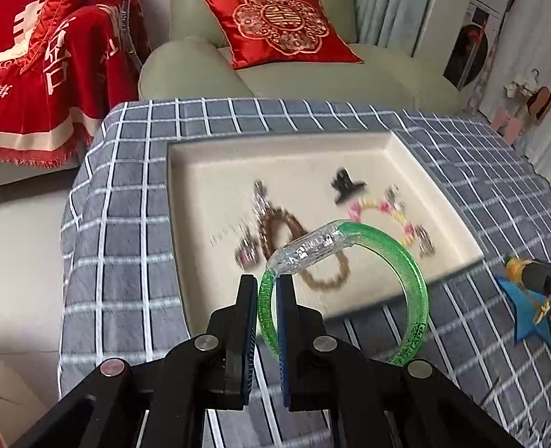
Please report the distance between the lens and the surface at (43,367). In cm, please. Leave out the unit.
60.2

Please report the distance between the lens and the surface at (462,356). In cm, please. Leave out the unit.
22.3

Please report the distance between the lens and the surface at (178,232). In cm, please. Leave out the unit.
25.5

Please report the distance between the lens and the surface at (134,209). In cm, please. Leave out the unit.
27.7

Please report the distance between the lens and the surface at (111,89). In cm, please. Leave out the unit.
66.0

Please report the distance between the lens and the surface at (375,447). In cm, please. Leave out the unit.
4.5

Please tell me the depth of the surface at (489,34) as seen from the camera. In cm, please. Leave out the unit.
143.1

